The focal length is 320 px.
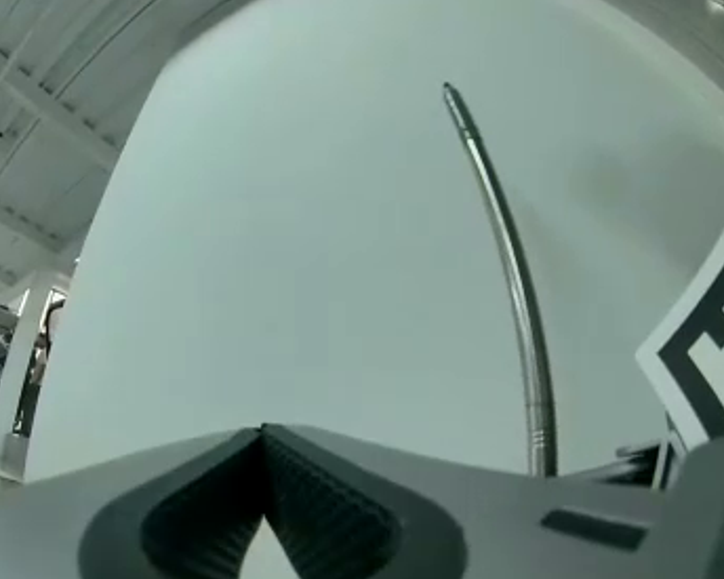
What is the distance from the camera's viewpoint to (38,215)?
2.682 m

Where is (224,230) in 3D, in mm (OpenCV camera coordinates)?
(-249, -110, 537)

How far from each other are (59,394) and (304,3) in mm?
1568

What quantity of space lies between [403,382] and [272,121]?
0.619 meters

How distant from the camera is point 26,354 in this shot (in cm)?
266.4

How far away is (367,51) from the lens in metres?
0.653

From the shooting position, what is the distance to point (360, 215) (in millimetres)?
459

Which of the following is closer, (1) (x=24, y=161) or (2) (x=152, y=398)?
(2) (x=152, y=398)

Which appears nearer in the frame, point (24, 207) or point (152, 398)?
point (152, 398)

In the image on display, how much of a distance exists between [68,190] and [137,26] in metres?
2.288

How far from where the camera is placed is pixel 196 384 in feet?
1.366

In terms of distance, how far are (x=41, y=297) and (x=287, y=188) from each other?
16.617ft

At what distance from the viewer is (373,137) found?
1.703ft

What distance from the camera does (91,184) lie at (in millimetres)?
2611

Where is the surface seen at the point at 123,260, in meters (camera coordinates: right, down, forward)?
(-0.562, -0.067, 0.609)

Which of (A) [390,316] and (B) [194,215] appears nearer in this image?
(A) [390,316]

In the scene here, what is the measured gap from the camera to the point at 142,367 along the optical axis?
456mm

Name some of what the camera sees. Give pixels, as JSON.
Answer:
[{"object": "handle", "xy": [516, 281]}]
